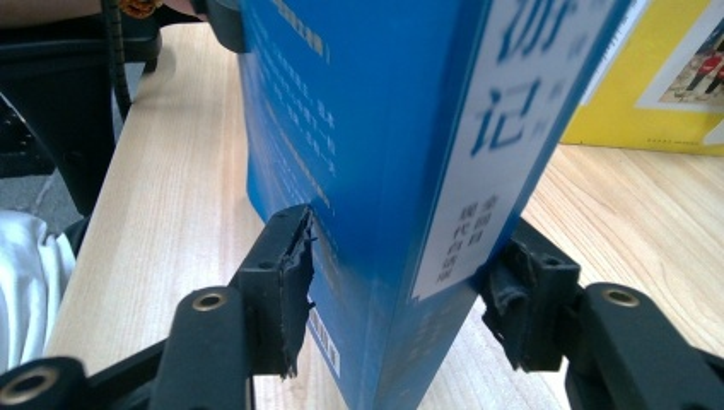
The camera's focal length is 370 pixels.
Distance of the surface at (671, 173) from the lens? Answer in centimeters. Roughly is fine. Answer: 30
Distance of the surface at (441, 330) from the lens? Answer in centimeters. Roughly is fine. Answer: 10
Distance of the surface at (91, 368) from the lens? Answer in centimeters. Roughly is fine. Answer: 18
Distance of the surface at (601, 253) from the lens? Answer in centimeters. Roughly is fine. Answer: 24
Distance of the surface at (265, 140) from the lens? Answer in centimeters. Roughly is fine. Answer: 16
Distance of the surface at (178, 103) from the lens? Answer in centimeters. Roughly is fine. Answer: 33
